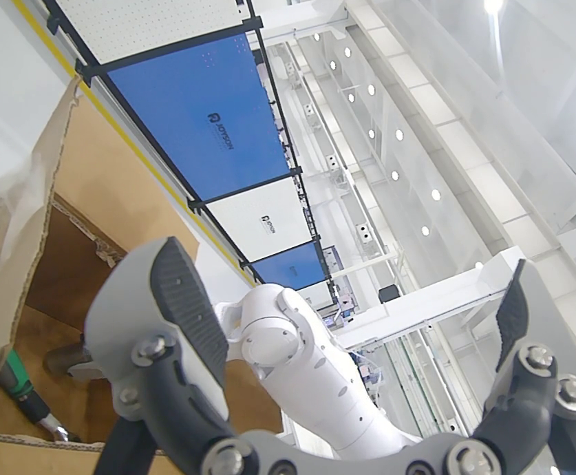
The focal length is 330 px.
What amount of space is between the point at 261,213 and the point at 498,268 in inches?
177.18

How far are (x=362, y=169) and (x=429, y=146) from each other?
6.547 feet

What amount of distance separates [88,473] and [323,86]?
9.913 meters

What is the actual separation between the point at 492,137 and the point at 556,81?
158.4cm

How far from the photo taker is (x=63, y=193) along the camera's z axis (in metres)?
0.374

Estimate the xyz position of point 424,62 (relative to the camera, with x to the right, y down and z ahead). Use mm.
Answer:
(3019, -3951, 6957)

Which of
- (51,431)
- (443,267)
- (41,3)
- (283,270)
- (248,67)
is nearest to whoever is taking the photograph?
(51,431)

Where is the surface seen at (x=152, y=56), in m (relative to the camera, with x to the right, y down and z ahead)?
(-0.895, -1.204, 2.356)

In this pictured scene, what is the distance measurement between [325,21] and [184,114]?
7246mm

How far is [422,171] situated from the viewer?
7.433 metres

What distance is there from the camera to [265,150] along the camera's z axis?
3.241 metres

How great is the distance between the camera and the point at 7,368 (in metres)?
0.398

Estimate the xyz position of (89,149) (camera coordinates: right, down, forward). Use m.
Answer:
(-0.224, -0.099, 0.413)

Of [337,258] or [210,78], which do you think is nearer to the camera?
[210,78]

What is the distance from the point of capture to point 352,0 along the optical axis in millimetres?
8154

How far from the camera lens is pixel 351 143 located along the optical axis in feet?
28.757

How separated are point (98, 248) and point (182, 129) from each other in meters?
2.673

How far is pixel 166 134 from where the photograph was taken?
288.0 centimetres

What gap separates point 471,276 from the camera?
5.979 metres

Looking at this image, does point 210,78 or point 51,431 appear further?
point 210,78

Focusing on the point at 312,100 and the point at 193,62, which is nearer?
the point at 193,62

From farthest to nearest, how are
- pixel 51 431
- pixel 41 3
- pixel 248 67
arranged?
pixel 248 67, pixel 41 3, pixel 51 431

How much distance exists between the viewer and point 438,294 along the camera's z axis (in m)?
6.128
